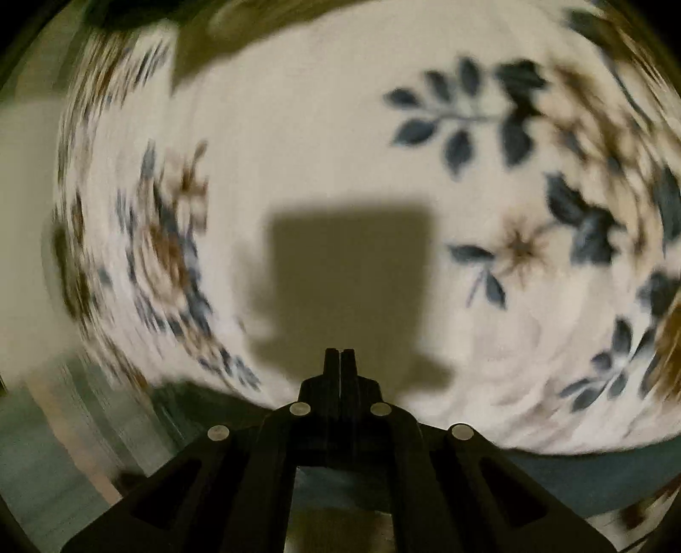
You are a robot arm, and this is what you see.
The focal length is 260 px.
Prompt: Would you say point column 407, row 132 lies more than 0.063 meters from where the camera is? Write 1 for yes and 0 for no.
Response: 1

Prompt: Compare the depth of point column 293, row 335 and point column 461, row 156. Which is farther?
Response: point column 293, row 335

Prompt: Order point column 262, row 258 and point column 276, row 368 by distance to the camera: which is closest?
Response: point column 262, row 258

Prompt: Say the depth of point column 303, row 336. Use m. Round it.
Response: 0.16 meters

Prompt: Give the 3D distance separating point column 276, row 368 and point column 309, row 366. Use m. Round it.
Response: 0.03 meters

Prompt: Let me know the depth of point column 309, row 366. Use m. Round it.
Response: 0.17 meters

